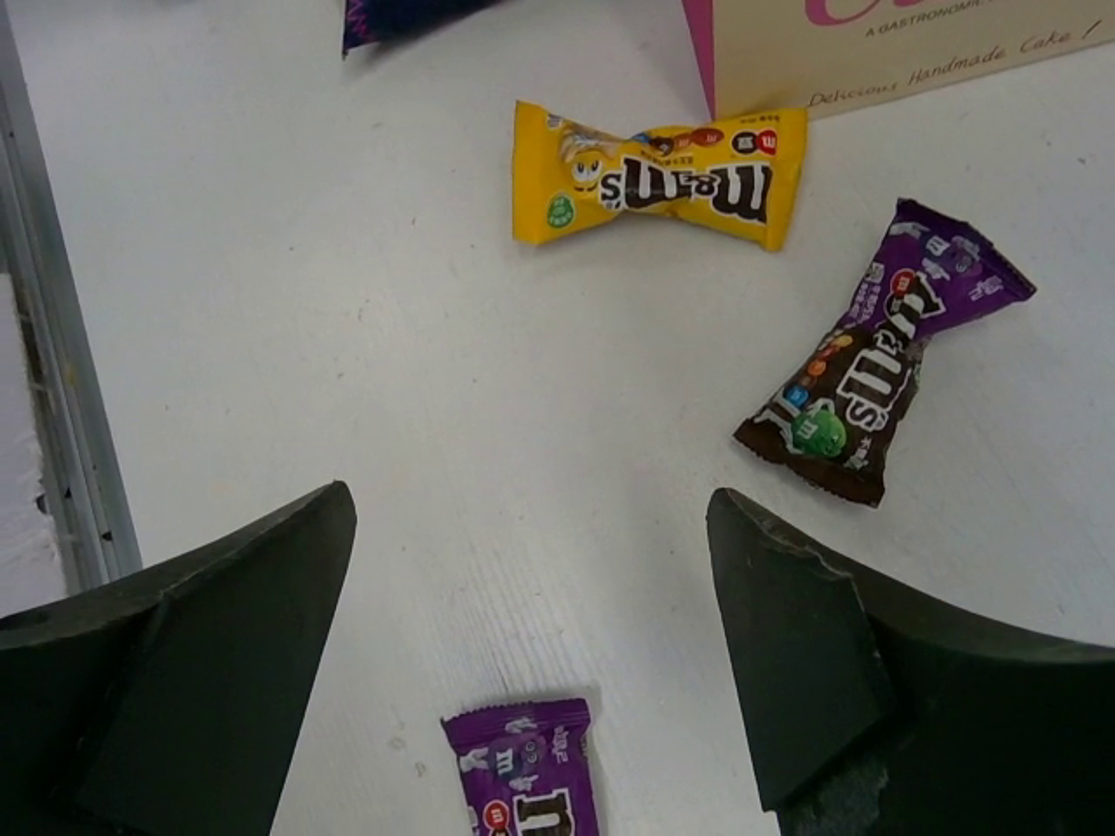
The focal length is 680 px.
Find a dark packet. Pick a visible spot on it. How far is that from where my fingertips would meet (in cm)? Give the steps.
Where the fingertips would meet: at (529, 504), depth ≈ 14.9 cm
Dark packet: at (938, 277), depth ≈ 25.9 cm
Forward = object depth − fingertip depth = 25.9 − 14.9 = 11.0 cm
Right of the fingertips ≈ 15.2 cm
Down from the fingertips ≈ -7.4 cm
Straight-line distance = √(forward² + right² + down²) = √(11.0² + 15.2² + (-7.4)²) = 20.2 cm
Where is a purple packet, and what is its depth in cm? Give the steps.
Location: (520, 753)
Edges: (463, 776), (588, 766)
Size in pixels = √((588 − 463)² + (776 − 766)²) = 125 px
True size ≈ 5.2 cm
Distance = focal length × true size / size in pixels = 680 × 5.2 / 125 = 28.3 cm
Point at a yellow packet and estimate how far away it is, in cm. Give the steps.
Location: (725, 175)
Edges: (512, 172), (798, 180)
Size in pixels = √((798 − 512)² + (180 − 172)²) = 286 px
True size ≈ 13.1 cm
Distance = focal length × true size / size in pixels = 680 × 13.1 / 286 = 31.1 cm
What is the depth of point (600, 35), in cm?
36.1
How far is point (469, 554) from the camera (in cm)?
31.4
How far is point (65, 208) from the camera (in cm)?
41.2
